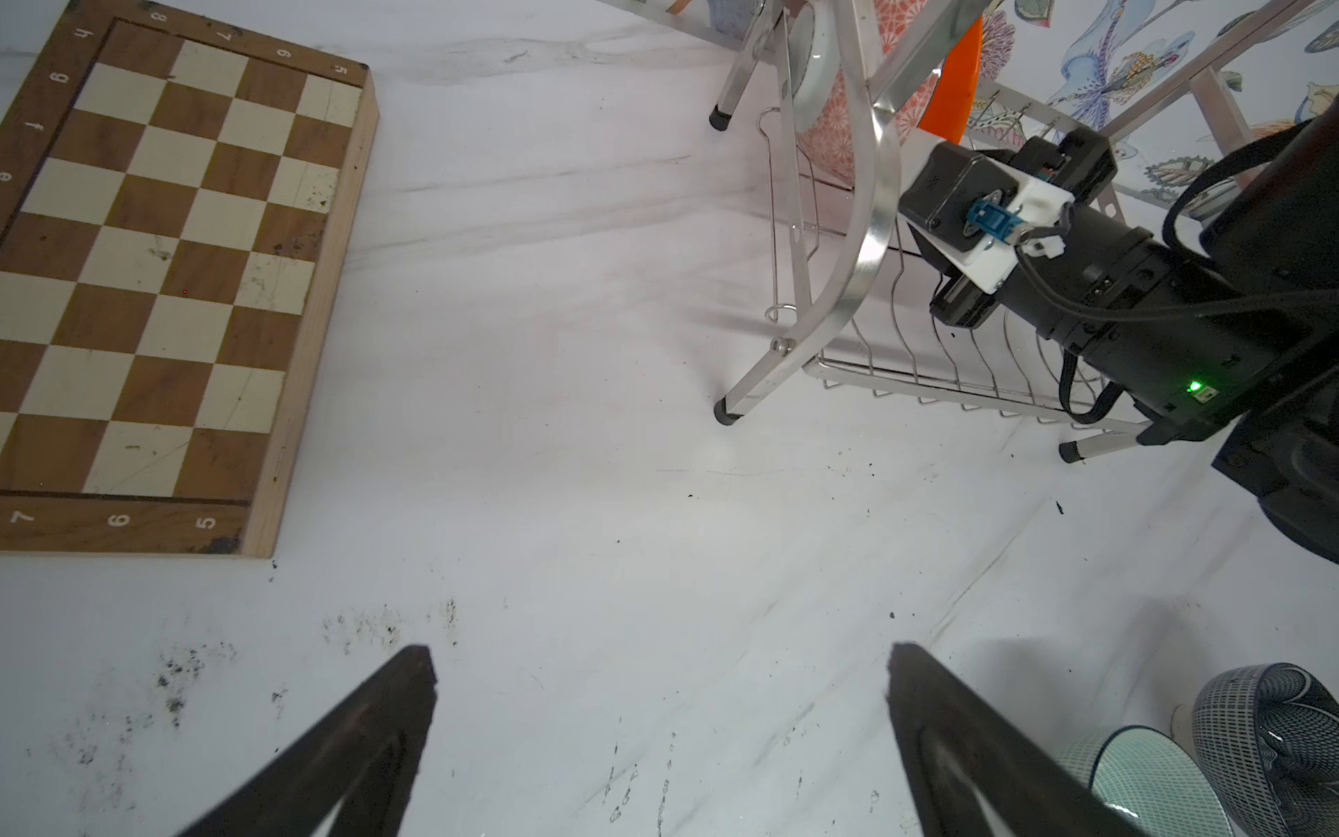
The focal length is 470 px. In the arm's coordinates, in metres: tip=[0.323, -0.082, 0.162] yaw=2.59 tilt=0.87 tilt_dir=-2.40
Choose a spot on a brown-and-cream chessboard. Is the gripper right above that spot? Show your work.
Brown-and-cream chessboard: at (159, 276)
Where the gripper would land: (567, 629)
Gap right in the picture ≈ -0.182 m
Gap up in the picture ≈ 0.130 m
Picture right, in the arm's axes = (cos(yaw), sin(yaw)) = (cos(2.59), sin(2.59)) = (-0.852, 0.524)
Picture up, in the arm's axes = (-sin(yaw), cos(yaw)) = (-0.524, -0.852)
Move = gap right × picture right + gap up × picture up = -0.182 × (-0.852, 0.524) + 0.130 × (-0.524, -0.852) = (0.087, -0.206) m
Goal = tip + move = (0.323, -0.082) + (0.087, -0.206) = (0.410, -0.288) m
Length of the move = √(0.087² + (-0.206)²) = 0.224 m
Lined up (within 0.02 m)? 0.224 ≥ 0.02, so no
